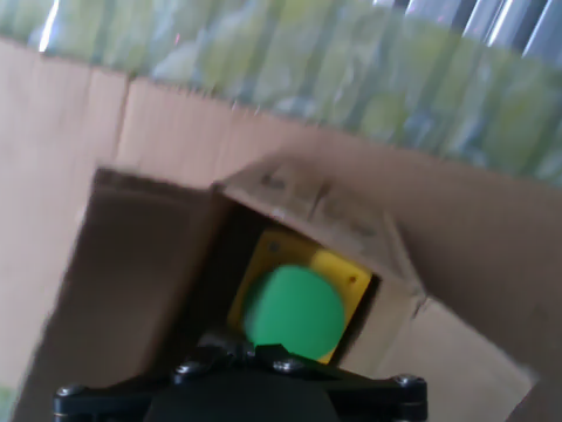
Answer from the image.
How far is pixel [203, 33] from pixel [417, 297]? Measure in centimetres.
23.9 cm
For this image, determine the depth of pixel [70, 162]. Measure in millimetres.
397 mm
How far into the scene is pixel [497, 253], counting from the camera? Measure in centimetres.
36.2 cm
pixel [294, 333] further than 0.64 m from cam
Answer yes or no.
No
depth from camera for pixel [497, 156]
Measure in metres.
0.356 m
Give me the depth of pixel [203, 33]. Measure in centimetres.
36.9 cm
